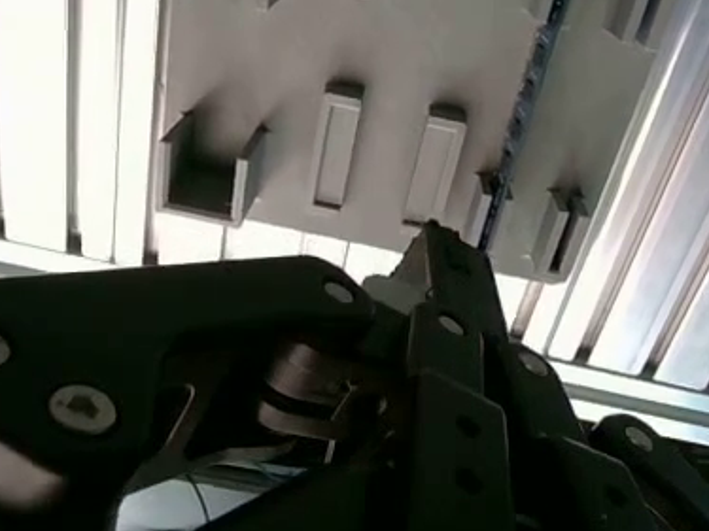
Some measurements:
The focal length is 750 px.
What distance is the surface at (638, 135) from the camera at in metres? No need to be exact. 0.35m
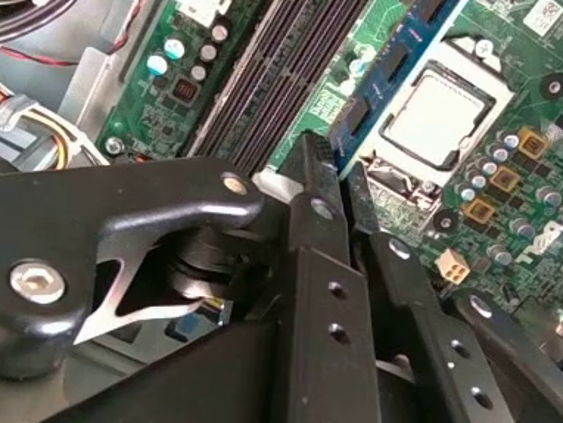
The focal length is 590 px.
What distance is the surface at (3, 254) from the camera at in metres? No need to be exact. 0.07m
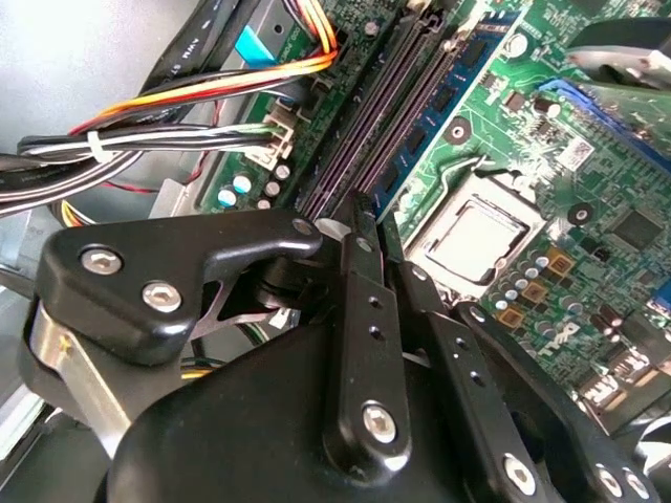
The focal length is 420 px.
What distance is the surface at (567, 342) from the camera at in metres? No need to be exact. 0.23m
